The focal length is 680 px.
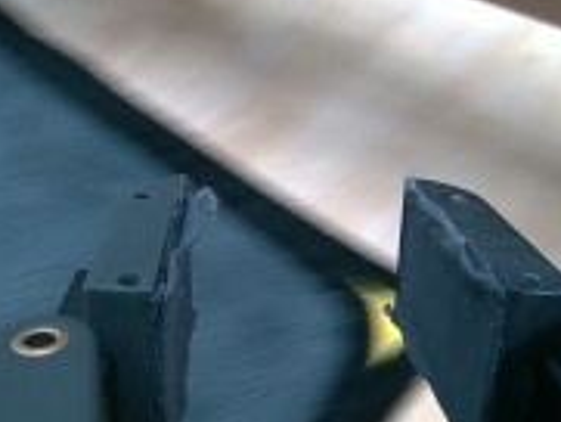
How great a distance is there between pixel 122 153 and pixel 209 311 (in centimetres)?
6.4

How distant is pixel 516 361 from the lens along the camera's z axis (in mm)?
77

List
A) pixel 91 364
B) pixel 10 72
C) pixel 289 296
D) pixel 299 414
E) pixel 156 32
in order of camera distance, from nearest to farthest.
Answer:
1. pixel 91 364
2. pixel 299 414
3. pixel 289 296
4. pixel 10 72
5. pixel 156 32

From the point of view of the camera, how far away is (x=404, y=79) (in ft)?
0.85

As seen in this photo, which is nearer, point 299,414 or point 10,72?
point 299,414

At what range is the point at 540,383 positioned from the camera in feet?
0.25

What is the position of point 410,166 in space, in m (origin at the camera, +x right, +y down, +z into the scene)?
(0.043, -0.015, 0.229)

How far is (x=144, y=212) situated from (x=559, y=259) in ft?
0.53

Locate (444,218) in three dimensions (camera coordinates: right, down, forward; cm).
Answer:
(2.2, 0.1, 9.2)

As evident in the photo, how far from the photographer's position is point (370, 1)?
0.29m

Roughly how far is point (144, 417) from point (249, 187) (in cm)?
13.9

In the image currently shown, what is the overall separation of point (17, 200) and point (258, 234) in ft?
0.24

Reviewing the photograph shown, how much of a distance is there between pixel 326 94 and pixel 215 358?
4.46 inches

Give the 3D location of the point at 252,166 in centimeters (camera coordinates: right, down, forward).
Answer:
(-0.9, -1.4, 21.9)

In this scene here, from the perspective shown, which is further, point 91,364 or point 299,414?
point 299,414

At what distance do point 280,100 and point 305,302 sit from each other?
0.08 meters

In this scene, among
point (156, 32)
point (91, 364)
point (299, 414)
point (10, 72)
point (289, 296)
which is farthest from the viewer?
point (156, 32)

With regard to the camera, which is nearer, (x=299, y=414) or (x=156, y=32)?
(x=299, y=414)

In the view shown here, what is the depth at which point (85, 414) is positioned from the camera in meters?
0.06

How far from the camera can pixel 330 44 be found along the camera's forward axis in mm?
264

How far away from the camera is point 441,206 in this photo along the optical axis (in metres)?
0.10

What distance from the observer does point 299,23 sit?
271 mm

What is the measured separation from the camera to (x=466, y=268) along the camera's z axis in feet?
0.27
